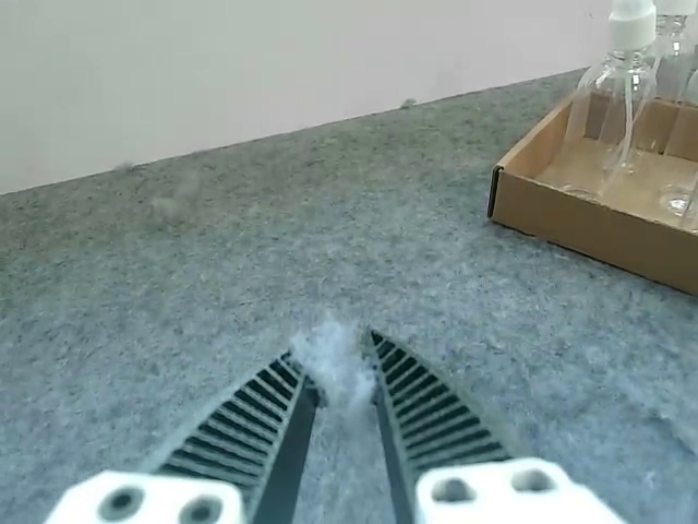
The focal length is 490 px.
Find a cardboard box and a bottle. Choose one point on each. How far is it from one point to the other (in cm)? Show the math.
Cardboard box: at (624, 229), depth ≈ 27.3 cm
Bottle: at (616, 87), depth ≈ 27.6 cm
Offset in the image plane ≈ 7.9 cm
Depth offset = 27.6 − 27.3 = 0.3 cm
Distance = √(offset in the image plane² + depth offset²) = √(7.9² + 0.3²) = 7.9 cm
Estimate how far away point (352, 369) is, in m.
0.115
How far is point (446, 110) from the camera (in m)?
0.468
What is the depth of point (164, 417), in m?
0.236
